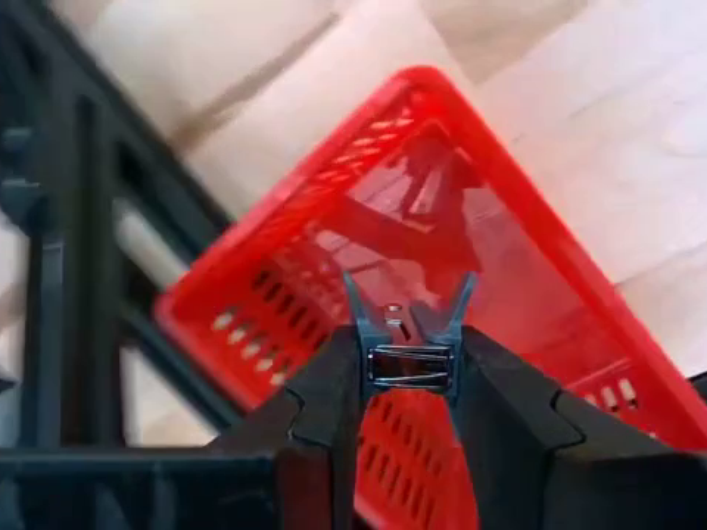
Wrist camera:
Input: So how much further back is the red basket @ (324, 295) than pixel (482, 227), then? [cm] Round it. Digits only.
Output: 3
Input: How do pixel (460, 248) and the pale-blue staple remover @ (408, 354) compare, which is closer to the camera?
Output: pale-blue staple remover @ (408, 354)
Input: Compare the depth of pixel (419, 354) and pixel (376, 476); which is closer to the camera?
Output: pixel (419, 354)
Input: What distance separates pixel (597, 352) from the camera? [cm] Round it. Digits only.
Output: 20
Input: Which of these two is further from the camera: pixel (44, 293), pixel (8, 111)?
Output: pixel (8, 111)
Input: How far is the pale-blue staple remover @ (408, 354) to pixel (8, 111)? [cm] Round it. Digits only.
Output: 17
